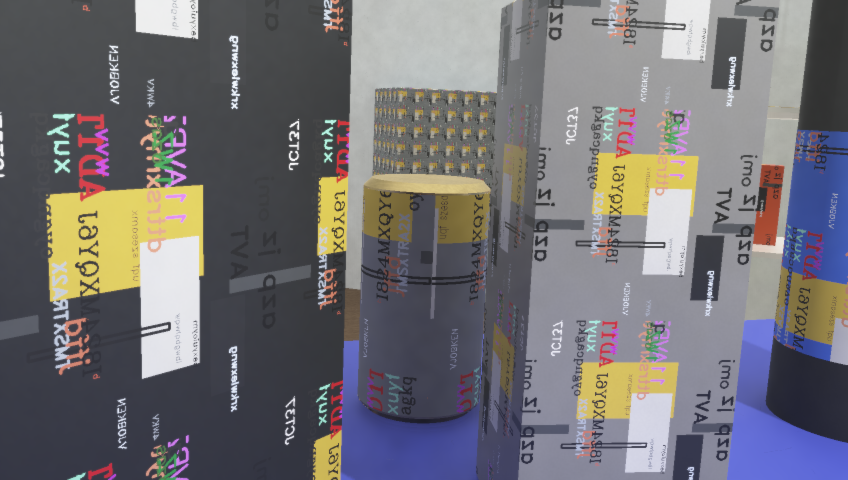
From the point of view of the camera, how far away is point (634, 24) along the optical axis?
25.1cm

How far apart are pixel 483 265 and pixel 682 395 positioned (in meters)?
0.147

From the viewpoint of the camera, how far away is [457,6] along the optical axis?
351.5cm

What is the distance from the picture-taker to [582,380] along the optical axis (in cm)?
27.0

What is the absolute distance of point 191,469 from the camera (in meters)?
0.244

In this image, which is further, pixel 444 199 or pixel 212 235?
pixel 444 199

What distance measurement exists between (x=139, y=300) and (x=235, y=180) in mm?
47

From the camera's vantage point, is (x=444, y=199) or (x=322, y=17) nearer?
(x=322, y=17)

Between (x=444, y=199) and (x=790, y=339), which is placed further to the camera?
(x=790, y=339)

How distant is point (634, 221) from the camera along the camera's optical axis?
0.860 feet

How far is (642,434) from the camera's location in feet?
0.904

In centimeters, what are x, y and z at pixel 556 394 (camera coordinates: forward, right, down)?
(26.9, 4.5, 5.3)

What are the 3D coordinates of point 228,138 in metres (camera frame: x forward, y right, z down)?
(0.239, -0.059, -0.031)

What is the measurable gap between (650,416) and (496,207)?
0.324 ft

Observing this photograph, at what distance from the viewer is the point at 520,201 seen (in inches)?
10.92

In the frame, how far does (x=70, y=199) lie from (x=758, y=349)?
19.34 inches

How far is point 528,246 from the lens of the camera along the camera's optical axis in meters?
0.265

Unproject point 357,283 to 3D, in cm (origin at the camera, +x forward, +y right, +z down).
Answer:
(386.6, -32.7, 21.4)

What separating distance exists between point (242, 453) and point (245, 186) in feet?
0.290

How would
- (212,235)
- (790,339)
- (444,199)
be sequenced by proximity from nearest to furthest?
(212,235)
(444,199)
(790,339)

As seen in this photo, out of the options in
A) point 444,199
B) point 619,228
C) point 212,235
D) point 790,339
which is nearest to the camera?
point 212,235

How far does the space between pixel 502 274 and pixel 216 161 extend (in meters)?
0.120

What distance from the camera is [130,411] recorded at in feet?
0.732
